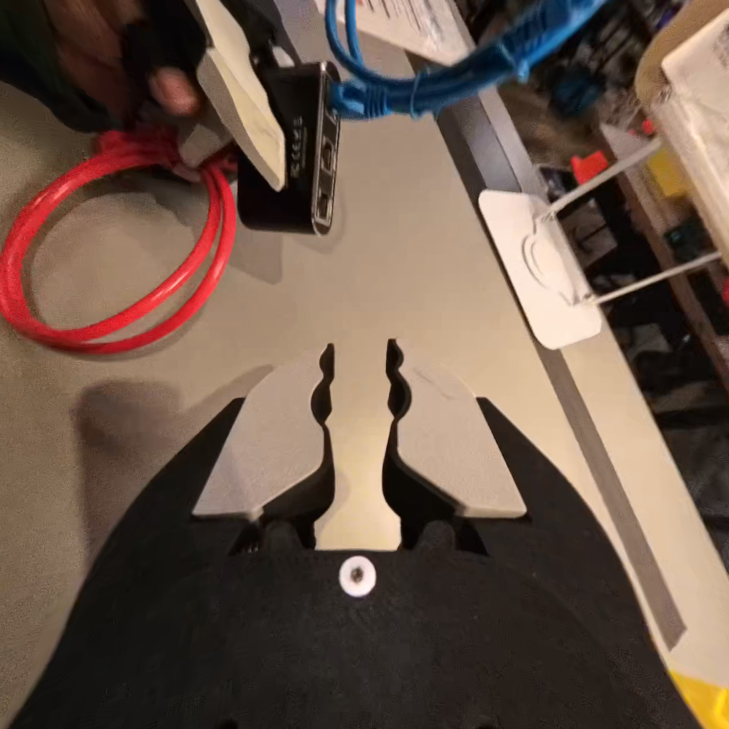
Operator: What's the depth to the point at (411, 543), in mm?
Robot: Somewhere near 233 millimetres.
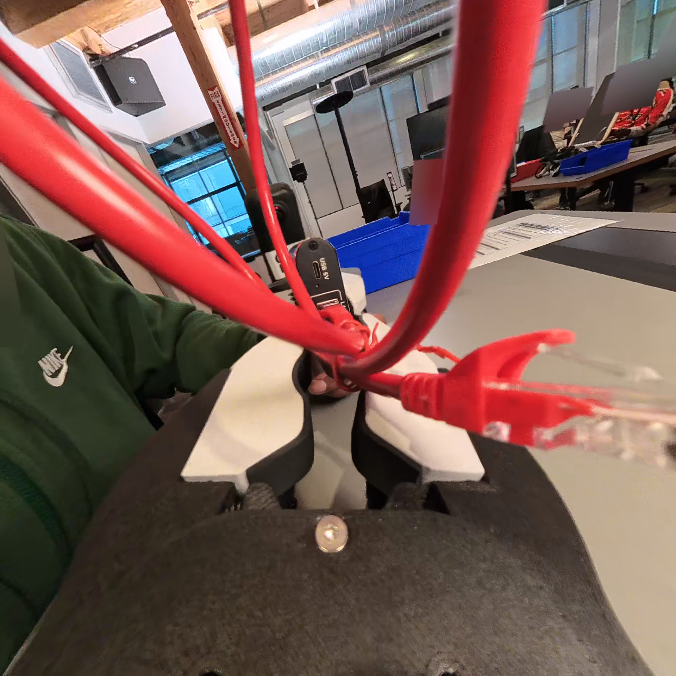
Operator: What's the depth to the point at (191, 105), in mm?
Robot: Somewhere near 3546 millimetres.
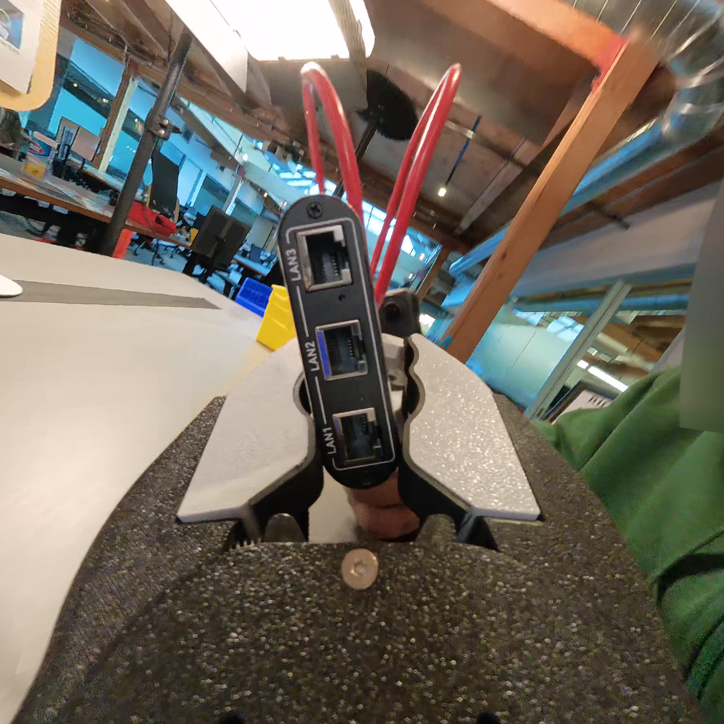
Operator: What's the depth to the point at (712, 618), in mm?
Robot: Somewhere near 177 millimetres.
